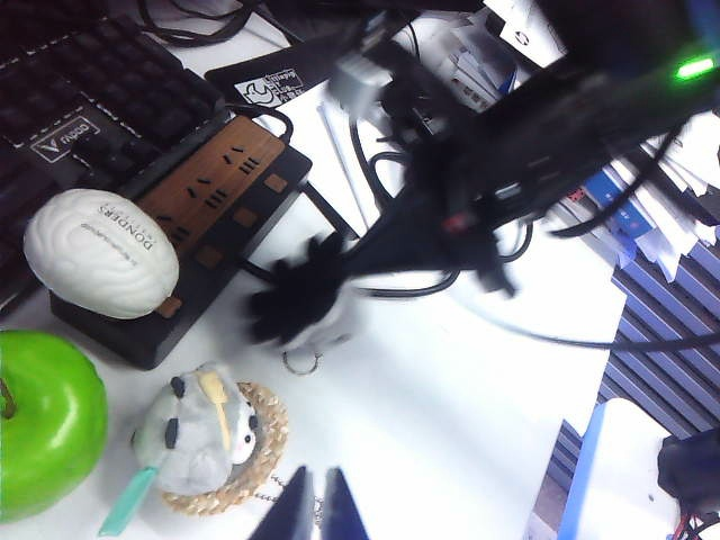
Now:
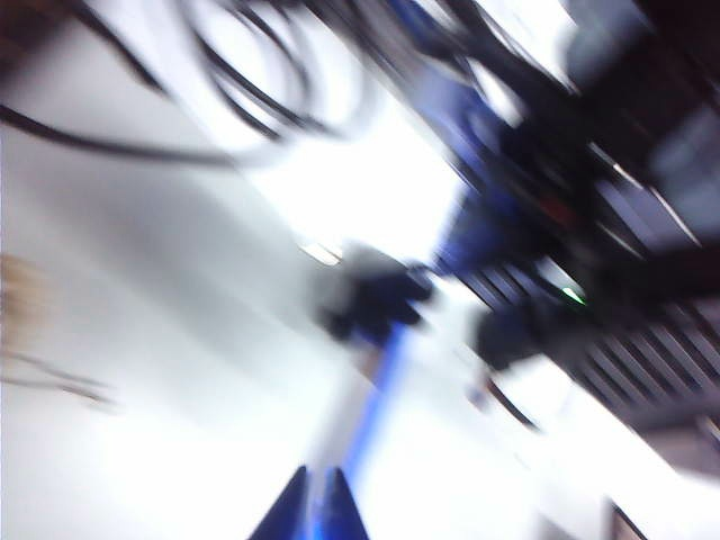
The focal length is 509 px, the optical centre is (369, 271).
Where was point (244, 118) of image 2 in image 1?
hidden
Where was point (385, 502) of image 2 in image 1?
out of view
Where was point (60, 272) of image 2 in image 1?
[283, 395]
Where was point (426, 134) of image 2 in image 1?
[586, 252]
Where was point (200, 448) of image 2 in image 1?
out of view
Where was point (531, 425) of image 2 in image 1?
out of view
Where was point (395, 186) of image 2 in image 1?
[559, 306]
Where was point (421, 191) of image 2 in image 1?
[586, 310]
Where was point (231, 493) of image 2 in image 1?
out of view
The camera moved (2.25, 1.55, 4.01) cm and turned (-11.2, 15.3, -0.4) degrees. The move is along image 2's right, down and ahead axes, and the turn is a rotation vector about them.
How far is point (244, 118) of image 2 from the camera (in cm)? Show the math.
Match in image 1: hidden, so can't triangulate
Depth by eye ≈ 40.3 cm
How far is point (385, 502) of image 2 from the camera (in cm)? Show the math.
Match in image 1: out of view, so can't triangulate
Depth by eye ≈ 34.3 cm
